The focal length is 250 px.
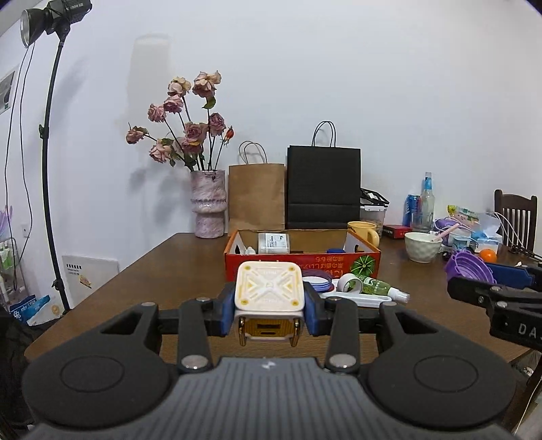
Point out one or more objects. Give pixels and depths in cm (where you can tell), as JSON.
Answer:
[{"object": "tape roll", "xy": [349, 283], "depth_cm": 46.3}, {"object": "cream cube", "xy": [268, 288], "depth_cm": 13.3}, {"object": "blue-rimmed ring", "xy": [317, 281]}, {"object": "white packet", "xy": [273, 243], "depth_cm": 67.7}, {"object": "table", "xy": [163, 271], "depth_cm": 57.7}, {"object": "green spray bottle", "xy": [381, 288], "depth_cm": 43.8}]

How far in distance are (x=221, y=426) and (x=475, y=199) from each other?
1.372m

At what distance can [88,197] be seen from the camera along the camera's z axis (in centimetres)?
98.7

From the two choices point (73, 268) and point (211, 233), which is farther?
point (73, 268)

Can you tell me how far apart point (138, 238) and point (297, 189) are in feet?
2.375

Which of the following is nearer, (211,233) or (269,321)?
(269,321)

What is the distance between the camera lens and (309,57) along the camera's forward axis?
2.789 ft

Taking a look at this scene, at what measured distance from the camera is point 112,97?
89.2cm

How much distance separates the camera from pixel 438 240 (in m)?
0.629

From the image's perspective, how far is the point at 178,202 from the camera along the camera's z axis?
0.988 metres

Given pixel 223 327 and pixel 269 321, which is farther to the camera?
pixel 269 321

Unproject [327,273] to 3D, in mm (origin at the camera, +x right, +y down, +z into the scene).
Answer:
(110, 92, 466)

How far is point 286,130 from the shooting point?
0.917 metres

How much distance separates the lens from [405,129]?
89.5 centimetres

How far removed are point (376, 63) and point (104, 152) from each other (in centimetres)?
126.0

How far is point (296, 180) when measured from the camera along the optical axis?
0.850m

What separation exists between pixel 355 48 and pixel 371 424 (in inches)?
46.02

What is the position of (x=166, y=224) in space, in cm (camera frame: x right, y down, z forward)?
(-43.7, -0.6, 100.7)
